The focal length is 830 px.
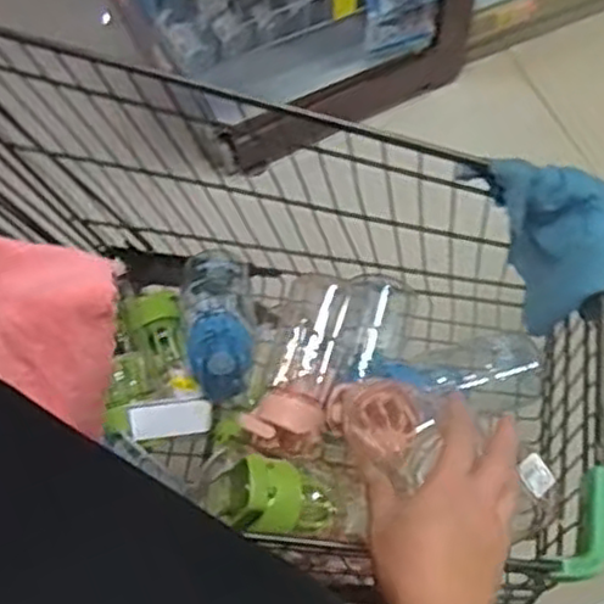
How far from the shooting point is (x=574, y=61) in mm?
1800

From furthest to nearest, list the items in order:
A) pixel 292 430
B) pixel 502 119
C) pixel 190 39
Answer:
pixel 502 119 → pixel 190 39 → pixel 292 430

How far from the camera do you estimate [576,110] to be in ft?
5.73

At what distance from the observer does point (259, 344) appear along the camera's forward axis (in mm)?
988

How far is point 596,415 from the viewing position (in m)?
0.65

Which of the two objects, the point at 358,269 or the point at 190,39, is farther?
the point at 190,39

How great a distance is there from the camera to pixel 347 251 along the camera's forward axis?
3.056 ft

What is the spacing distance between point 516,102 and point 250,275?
0.95 meters

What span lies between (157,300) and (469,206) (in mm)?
408

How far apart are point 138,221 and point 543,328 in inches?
19.41

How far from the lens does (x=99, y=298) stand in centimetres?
51.0

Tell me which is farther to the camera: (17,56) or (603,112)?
(603,112)

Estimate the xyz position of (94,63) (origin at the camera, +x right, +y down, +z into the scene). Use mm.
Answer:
(-186, -213, 743)

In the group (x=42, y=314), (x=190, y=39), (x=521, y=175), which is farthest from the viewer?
(x=190, y=39)

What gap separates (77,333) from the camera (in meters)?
0.51

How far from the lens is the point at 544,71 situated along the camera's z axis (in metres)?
1.77

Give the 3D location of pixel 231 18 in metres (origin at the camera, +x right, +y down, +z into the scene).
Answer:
(-0.131, -0.529, 1.557)

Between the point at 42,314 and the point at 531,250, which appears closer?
the point at 42,314

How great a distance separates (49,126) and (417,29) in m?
0.90

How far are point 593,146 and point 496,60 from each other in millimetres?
274

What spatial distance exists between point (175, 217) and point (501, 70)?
1053mm

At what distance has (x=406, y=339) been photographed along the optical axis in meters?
0.97

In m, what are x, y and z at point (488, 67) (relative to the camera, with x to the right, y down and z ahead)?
(0.394, -0.494, 1.760)
